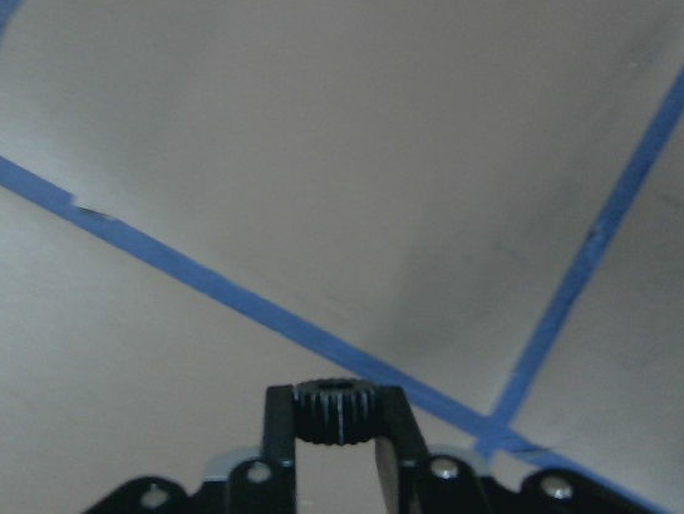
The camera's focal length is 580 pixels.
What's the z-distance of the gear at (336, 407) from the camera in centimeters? ~14.3 centimeters
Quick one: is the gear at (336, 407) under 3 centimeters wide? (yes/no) yes
